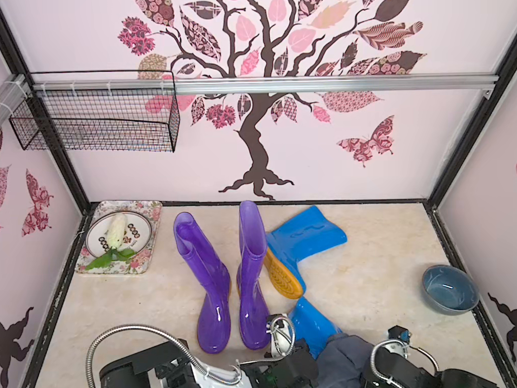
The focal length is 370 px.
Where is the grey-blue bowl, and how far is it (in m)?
(447, 289), 1.008 m
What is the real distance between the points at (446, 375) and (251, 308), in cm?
45.6
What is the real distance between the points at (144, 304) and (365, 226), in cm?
71.2
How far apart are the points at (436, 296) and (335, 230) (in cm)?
33.1
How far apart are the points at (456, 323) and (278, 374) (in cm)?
56.4
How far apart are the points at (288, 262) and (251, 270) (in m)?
0.200
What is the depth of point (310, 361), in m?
0.685
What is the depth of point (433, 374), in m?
0.583
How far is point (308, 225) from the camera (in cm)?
114.4
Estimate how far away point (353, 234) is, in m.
1.140
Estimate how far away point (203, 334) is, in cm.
90.4
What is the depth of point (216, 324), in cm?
89.5
